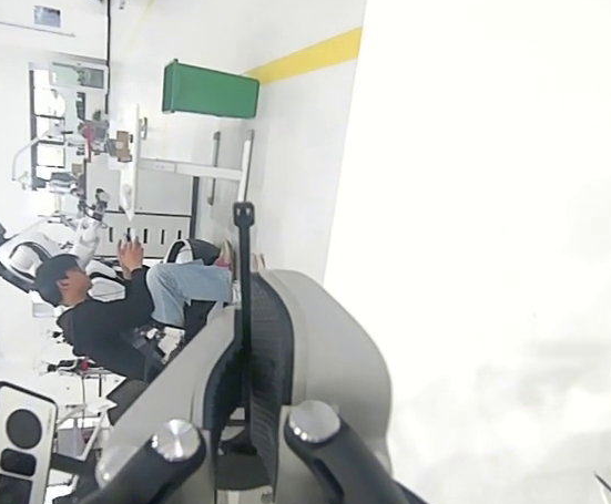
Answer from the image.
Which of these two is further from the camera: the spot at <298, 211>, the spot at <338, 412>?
The spot at <298, 211>
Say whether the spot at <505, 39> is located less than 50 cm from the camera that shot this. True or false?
True
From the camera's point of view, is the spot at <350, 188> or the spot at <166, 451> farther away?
The spot at <350, 188>
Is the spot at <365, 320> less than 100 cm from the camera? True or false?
True
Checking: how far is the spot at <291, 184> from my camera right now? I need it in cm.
220.3 cm
